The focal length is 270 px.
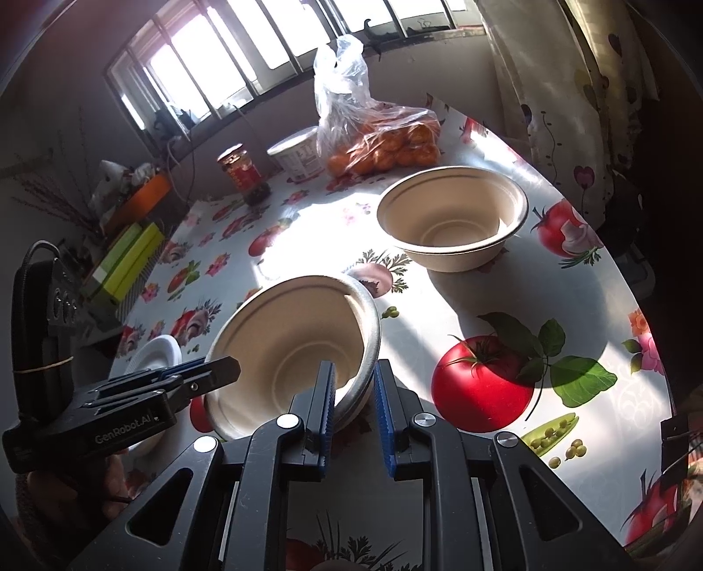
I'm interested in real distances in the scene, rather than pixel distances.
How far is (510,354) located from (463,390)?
0.041 metres

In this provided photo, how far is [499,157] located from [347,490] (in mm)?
388

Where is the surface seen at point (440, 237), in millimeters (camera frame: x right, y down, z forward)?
(84, -58, 242)

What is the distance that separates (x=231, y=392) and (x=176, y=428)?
144mm

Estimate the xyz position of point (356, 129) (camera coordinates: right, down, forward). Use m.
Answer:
(0.010, -0.278, 0.383)

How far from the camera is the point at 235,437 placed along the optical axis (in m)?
0.133

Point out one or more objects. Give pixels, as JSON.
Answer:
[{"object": "barred window", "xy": [229, 57]}]

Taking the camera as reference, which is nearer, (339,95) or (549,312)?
(549,312)

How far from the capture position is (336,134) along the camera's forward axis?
0.395 m

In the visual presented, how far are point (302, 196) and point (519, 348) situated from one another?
421 millimetres

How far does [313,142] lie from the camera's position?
460 mm

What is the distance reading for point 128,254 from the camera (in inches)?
22.12

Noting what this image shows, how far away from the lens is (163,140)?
0.631 metres

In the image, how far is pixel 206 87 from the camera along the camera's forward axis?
52.5 cm

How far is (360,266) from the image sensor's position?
27.0cm

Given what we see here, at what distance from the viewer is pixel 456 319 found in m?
0.189

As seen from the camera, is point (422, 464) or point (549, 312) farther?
point (549, 312)

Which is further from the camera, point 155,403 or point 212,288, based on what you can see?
point 212,288
